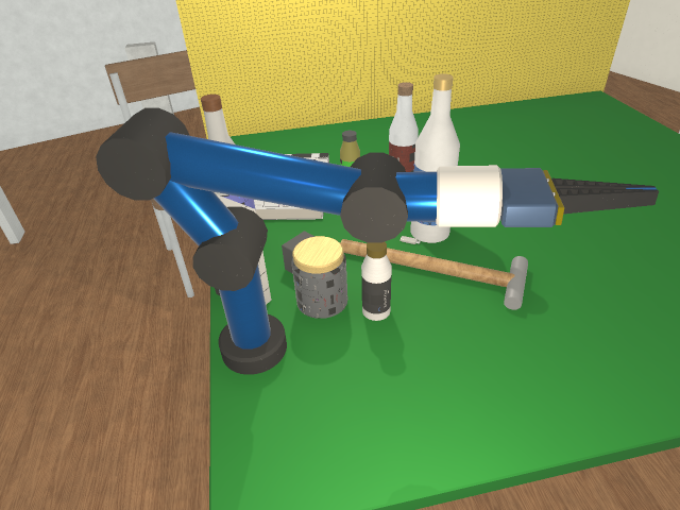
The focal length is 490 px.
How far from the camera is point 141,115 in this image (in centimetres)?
54.0

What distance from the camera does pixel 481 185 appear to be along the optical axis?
1.696 ft

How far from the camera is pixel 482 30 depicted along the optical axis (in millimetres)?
1320

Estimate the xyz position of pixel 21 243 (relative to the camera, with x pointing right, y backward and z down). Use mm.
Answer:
(-1564, -2401, -55)

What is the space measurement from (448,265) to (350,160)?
33.4cm

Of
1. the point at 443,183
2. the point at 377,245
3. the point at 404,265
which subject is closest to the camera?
the point at 443,183

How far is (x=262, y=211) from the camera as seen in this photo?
101.0 centimetres

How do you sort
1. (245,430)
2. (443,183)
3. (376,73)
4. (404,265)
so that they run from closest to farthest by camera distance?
1. (443,183)
2. (245,430)
3. (404,265)
4. (376,73)

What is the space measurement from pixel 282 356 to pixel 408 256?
11.52 inches

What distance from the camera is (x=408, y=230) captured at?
0.970m

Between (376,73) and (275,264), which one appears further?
(376,73)

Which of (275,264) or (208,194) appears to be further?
(275,264)

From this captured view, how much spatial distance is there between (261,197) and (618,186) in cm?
38.6

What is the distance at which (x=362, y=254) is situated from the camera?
894 mm

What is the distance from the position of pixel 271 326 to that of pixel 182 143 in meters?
0.312

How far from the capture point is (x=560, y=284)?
82.8 centimetres

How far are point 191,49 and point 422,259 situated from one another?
0.801 metres

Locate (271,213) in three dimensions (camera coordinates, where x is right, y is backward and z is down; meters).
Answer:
(-0.142, -1.011, -0.087)

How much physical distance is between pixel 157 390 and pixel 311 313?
113.4 cm

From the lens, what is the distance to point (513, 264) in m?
0.841

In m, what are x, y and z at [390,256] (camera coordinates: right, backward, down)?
(0.090, -0.874, 0.003)

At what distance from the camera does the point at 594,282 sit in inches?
32.61

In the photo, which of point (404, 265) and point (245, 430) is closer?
point (245, 430)
